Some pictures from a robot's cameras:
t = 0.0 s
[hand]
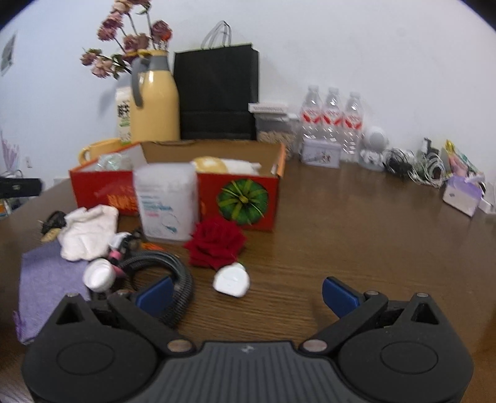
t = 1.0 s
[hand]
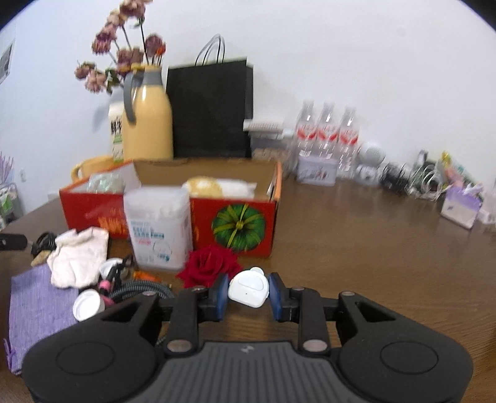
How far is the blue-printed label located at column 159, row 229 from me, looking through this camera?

About 8.1 in.

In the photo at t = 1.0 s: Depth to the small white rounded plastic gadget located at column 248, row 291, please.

About 4.8 in.

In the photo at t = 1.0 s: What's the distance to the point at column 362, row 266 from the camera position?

About 9.8 in.

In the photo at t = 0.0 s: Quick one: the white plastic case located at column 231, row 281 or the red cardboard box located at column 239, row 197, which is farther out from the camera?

The red cardboard box.

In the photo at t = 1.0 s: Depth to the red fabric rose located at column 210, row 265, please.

About 7.7 in.

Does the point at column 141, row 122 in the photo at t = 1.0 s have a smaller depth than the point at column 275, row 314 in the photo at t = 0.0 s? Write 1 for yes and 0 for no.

0

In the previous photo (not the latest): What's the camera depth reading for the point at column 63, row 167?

About 37.5 in.

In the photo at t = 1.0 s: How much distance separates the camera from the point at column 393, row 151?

About 23.9 in.

